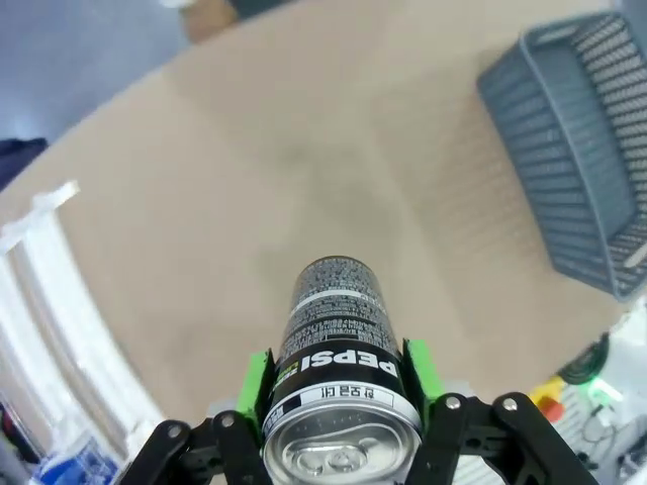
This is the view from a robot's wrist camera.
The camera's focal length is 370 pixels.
- Distance of the surface at (x=11, y=323) from the lens?
- roughly 373 mm
- From where this photo was taken, how far away is the surface at (x=82, y=70)?
- roughly 1088 mm
- Length of the straight line joining the surface at (x=459, y=187) and the surface at (x=82, y=70)?
- roughly 1437 mm
- depth of the surface at (x=459, y=187)
- roughly 397 mm
- Range to the surface at (x=606, y=174)?
- roughly 407 mm
